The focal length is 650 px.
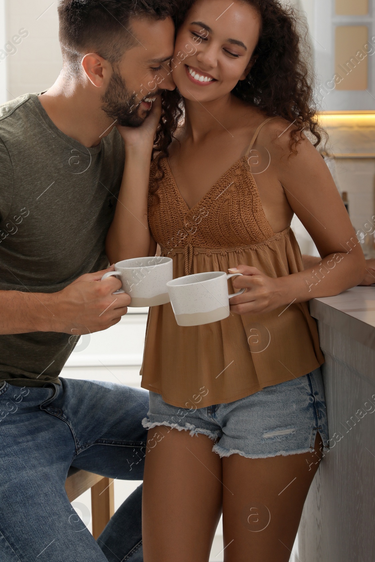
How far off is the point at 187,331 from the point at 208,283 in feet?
0.86

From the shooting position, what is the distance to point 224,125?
1229 mm

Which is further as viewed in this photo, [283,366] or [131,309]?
[131,309]

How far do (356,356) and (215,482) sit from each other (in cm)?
37

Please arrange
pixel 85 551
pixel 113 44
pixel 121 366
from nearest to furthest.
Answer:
pixel 85 551
pixel 113 44
pixel 121 366

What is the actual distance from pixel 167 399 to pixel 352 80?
1.85m

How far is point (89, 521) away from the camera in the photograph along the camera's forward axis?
2468 mm

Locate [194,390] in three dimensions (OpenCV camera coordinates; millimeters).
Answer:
(12, 189, 1126)

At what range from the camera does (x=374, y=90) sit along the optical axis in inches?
100

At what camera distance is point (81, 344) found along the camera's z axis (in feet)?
7.47

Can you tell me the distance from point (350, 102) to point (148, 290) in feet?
6.13

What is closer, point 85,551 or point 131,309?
point 85,551

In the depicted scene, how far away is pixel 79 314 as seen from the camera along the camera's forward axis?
3.40 feet

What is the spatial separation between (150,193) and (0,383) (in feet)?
1.48

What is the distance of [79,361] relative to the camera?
7.66 feet

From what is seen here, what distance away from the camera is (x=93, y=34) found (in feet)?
4.10

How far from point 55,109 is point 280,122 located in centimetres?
44

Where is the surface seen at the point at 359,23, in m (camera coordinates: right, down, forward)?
(0.67, -1.00, 2.50)

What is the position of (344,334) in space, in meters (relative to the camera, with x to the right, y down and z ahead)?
(0.24, 0.08, 0.99)

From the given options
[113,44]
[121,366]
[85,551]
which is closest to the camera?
[85,551]

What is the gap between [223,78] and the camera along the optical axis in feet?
3.80

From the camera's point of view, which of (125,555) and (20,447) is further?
(125,555)

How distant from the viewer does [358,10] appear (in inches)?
98.2
